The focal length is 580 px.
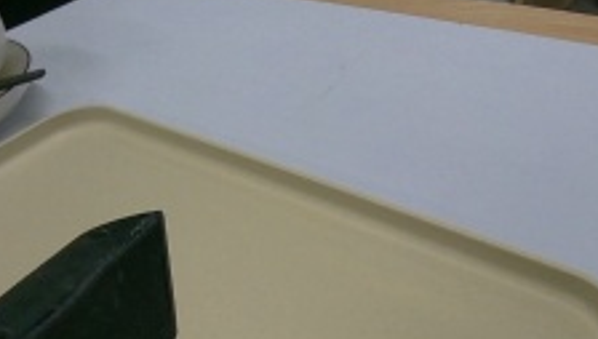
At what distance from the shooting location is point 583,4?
174.7 centimetres

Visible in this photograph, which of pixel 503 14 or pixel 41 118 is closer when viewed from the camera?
pixel 41 118

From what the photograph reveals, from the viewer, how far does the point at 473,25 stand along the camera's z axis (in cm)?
47.5

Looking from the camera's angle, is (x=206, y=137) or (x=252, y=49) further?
(x=252, y=49)

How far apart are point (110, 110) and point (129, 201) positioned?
9.3cm

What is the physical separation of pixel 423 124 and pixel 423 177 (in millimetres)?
52

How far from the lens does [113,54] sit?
1.670 ft

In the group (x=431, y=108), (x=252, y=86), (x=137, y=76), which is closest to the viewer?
(x=431, y=108)

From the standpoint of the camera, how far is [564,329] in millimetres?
213

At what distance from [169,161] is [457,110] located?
0.580ft

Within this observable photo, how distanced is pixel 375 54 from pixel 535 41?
0.384ft

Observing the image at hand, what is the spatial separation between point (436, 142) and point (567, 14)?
0.734 ft

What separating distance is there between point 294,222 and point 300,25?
249 mm

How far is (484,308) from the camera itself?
22.9 cm

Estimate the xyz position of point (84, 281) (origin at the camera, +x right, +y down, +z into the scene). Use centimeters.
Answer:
(-2.5, 1.4, 7.3)

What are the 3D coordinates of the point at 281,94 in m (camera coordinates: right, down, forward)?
(-0.010, -0.051, 0.406)

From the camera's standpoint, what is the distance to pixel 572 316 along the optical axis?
0.217m

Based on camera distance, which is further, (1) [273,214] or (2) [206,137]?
(2) [206,137]

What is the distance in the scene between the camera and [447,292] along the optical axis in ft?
0.787

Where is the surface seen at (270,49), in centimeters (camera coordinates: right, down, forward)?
(-2.0, -9.3, 46.6)

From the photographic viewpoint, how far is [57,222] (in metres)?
0.332

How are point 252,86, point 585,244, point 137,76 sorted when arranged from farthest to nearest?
point 137,76 → point 252,86 → point 585,244

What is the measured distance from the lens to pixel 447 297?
23.7 cm
